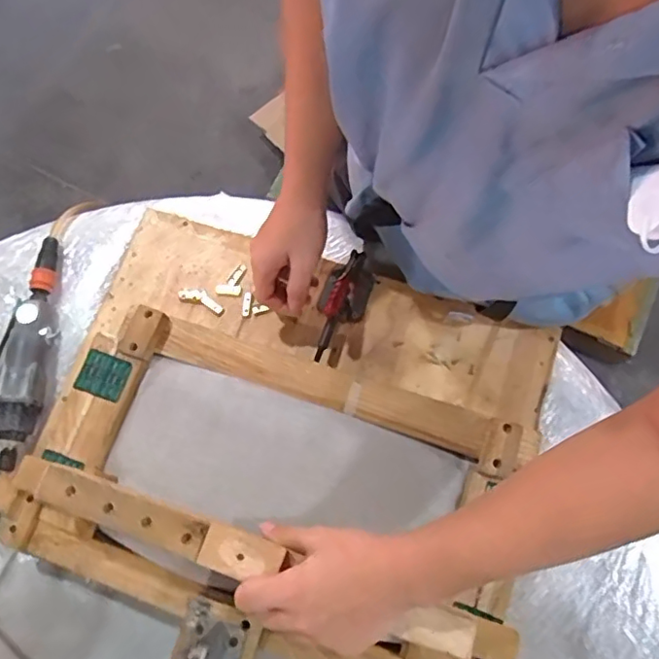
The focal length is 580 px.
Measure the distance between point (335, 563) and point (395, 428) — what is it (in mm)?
183

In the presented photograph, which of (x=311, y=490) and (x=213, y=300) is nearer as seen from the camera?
(x=311, y=490)

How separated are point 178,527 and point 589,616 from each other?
1.457 ft

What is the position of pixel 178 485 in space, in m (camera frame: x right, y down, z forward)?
(-0.152, 0.157, 0.582)

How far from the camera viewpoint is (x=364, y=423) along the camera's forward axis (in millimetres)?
613

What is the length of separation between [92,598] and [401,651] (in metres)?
0.337

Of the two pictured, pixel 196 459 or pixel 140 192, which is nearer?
pixel 196 459

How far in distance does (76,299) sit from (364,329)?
367 mm

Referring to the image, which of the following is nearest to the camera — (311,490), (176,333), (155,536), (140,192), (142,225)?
(155,536)

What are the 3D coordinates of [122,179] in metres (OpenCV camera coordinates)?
(-0.686, -0.499, 1.917)

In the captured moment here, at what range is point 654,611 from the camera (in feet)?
2.023

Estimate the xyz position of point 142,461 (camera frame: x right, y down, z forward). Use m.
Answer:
(-0.194, 0.137, 0.599)

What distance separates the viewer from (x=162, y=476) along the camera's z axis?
0.589 meters

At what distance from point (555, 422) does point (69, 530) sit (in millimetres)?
545

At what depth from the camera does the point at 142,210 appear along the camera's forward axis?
768 mm

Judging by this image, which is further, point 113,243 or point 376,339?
point 113,243

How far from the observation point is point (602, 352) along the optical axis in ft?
4.940

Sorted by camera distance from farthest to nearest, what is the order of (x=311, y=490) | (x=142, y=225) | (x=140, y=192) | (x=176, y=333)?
1. (x=140, y=192)
2. (x=142, y=225)
3. (x=176, y=333)
4. (x=311, y=490)

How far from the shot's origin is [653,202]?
237 mm

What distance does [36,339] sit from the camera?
69.4 cm

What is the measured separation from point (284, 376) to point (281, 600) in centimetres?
24.4

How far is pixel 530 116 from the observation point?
28.2cm

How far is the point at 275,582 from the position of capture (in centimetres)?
46.7
